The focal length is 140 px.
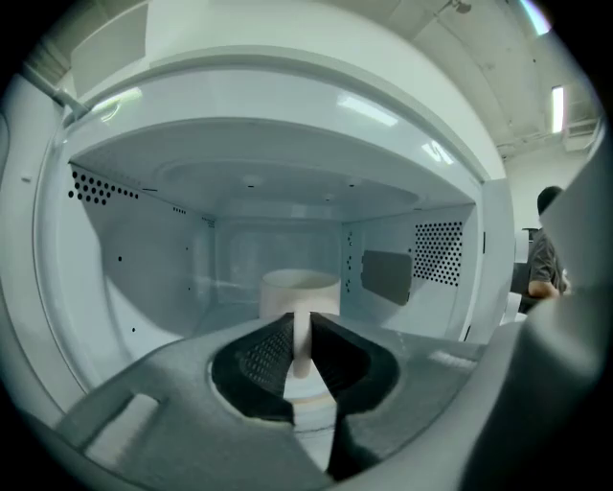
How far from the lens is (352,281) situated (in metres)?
0.281

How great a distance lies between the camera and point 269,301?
0.118 metres

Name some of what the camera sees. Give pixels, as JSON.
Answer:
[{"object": "white cup", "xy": [300, 289]}]

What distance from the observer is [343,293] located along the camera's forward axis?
0.314m

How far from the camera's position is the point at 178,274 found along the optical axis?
161mm

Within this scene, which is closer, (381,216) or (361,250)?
(381,216)

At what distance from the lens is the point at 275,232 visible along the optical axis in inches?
11.42

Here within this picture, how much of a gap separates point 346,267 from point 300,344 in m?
0.227

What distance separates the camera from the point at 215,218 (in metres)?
0.256

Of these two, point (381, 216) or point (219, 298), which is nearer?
point (381, 216)

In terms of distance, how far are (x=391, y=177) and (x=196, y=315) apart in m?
0.305

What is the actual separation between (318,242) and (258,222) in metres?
0.133

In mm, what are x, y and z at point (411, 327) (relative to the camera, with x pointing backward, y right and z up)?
(-145, 136, -108)

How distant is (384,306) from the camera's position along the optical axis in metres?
0.195

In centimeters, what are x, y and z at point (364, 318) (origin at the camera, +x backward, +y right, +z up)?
(-22.2, 10.2, -13.0)

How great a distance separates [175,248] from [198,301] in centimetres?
10.8

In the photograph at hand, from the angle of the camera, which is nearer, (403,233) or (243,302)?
(403,233)

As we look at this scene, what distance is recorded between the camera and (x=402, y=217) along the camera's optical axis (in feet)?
0.555
